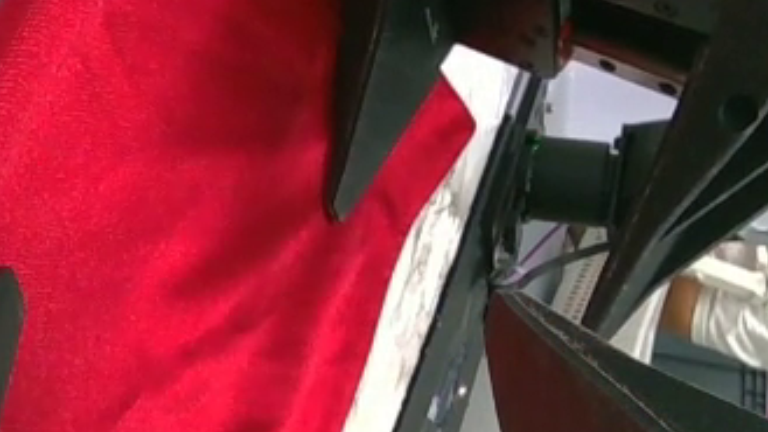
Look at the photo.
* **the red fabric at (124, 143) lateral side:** left
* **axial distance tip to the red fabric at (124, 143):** 4.4 cm
